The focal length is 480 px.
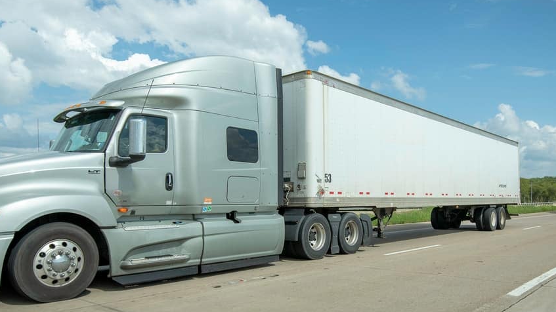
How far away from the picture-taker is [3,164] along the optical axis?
18.5 feet

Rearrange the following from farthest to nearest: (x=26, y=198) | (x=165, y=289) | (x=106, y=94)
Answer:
(x=106, y=94) → (x=165, y=289) → (x=26, y=198)

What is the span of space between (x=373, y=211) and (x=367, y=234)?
3.08 ft

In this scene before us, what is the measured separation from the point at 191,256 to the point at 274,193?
89.8 inches

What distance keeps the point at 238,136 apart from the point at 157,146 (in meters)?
1.68

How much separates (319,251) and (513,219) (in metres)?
25.8

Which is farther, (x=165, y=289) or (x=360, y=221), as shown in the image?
(x=360, y=221)

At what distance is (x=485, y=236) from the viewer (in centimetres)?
1681

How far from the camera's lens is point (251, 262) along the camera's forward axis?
839 centimetres

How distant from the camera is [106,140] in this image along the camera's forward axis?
6.60 m

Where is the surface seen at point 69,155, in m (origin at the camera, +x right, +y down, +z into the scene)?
(-2.78, -0.01, 6.28)

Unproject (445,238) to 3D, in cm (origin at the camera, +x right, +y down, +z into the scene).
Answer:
(526, 262, 1570)

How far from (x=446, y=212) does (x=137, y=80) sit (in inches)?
585

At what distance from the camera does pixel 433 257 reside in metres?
10.7

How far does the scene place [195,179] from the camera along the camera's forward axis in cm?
754

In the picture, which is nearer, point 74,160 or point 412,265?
point 74,160

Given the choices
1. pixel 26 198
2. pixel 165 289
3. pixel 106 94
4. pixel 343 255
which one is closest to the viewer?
pixel 26 198

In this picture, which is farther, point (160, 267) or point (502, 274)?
point (502, 274)

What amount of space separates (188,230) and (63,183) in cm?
204

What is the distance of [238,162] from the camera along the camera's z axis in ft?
27.2

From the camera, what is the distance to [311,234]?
10.2 metres

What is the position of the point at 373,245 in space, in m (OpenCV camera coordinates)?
(2.54, 2.41, 13.23)

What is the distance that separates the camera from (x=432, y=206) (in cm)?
1481
